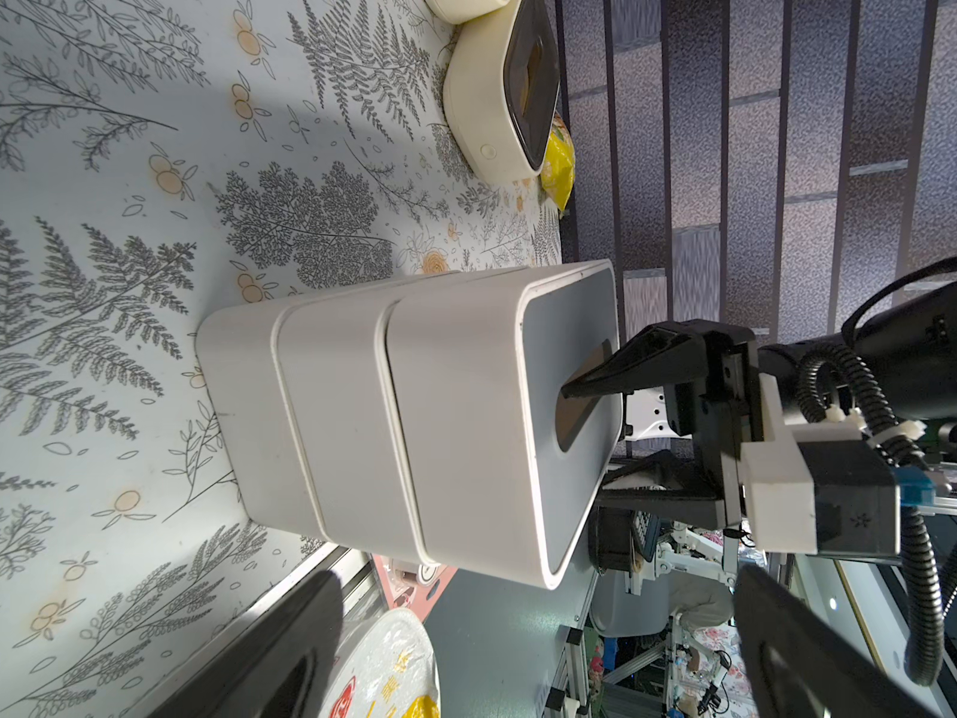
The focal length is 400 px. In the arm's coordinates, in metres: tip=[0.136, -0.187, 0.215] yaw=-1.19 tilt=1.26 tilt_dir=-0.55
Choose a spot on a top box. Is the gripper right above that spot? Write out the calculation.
Top box: at (470, 404)
Where the gripper would land: (93, 513)
Gap right in the picture ≈ 0.038 m
Gap up in the picture ≈ 0.041 m
Picture right, in the arm's axes = (cos(yaw), sin(yaw)) = (cos(-1.19), sin(-1.19)) = (0.372, -0.928)
Picture up, in the arm's axes = (-sin(yaw), cos(yaw)) = (0.928, 0.372)
Move = gap right × picture right + gap up × picture up = 0.038 × (0.372, -0.928) + 0.041 × (0.928, 0.372) = (0.052, -0.020) m
New position = tip + move = (0.136, -0.187) + (0.052, -0.020) = (0.188, -0.207) m
Length of the move = √(0.052² + (-0.020)²) = 0.056 m
Lined up (within 0.02 m)? 0.056 ≥ 0.02, so no
